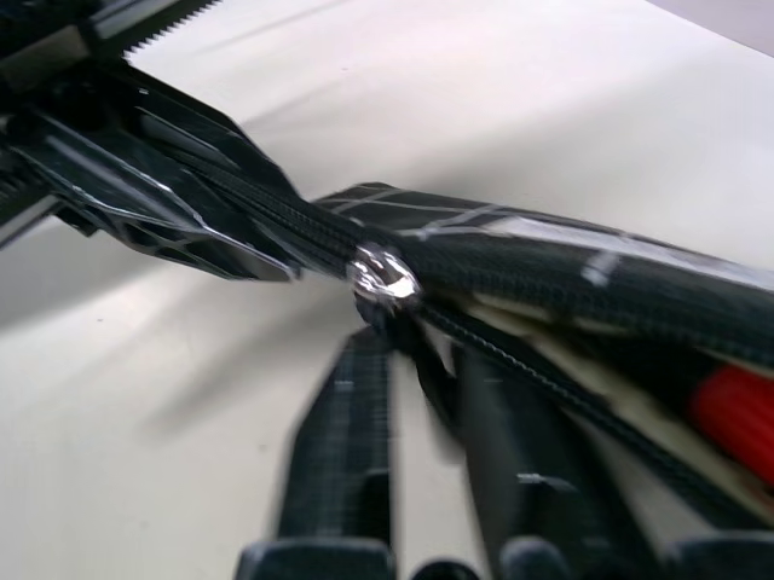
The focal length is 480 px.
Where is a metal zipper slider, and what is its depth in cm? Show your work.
Pixel: (380, 277)
Edges: (350, 261), (420, 296)
Apparent size = sqrt((420 - 350)**2 + (296 - 261)**2) = 78 px
True size ~ 1.4 cm
Depth = focal length * true size / apparent size = 480 * 1.4 / 78 = 8.6 cm
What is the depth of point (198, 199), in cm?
9.7
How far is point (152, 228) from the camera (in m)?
0.097
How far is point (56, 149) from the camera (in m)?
0.098
